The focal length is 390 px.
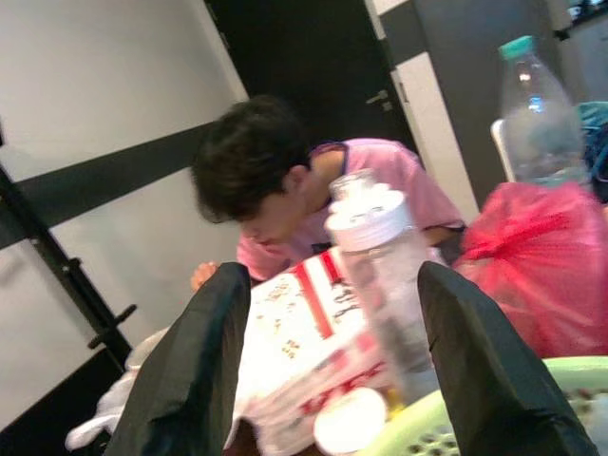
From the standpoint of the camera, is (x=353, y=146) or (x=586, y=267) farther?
(x=353, y=146)

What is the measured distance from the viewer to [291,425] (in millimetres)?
397

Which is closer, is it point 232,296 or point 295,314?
point 232,296

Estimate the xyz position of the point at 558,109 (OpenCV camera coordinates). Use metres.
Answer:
(0.273, -0.127, 0.419)

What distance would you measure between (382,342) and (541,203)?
0.189 meters

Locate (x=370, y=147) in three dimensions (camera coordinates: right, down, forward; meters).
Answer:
(0.128, -0.159, 0.786)

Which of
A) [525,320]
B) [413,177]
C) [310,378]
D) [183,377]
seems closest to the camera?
[183,377]

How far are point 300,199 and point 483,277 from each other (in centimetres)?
38.3

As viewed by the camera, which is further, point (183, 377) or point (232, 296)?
point (232, 296)

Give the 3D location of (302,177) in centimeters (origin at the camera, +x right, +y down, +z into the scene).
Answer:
(-0.7, -8.4, 66.0)

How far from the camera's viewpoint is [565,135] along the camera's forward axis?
422mm

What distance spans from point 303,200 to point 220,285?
607 millimetres

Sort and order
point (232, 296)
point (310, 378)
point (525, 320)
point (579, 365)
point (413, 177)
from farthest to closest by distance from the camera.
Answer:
point (413, 177) > point (310, 378) > point (525, 320) > point (579, 365) > point (232, 296)

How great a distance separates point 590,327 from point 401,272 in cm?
13.3

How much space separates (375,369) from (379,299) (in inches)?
4.47

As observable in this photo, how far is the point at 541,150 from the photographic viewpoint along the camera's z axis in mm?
426

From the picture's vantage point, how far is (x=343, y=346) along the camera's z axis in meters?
0.396

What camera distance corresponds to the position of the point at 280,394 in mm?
392

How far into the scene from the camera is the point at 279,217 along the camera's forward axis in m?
0.661

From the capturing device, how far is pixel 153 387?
62 mm

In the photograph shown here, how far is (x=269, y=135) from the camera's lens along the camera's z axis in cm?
59.1

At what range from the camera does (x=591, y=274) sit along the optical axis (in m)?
0.282

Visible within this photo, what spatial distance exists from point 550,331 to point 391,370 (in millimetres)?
131
